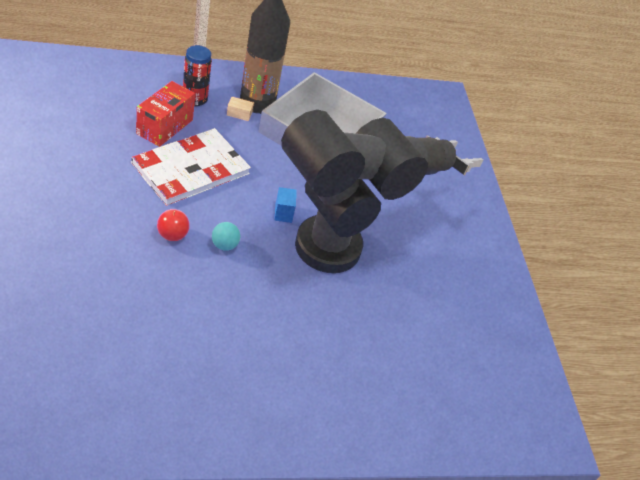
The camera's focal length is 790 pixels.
viewer distance to the book @ column 190, row 166 (m) ... 1.70
depth to the block @ column 240, row 109 (m) ... 1.84
farther from lens, the box @ column 165, row 113 or the spot at column 274, row 421 ... box @ column 165, row 113
d(the spot at column 444, row 437, the book @ column 190, row 166) (m) ... 0.77
lens-to-spot at column 444, row 437 distance (m) ... 1.39
lens-to-spot at column 353, row 128 distance (m) ... 1.91
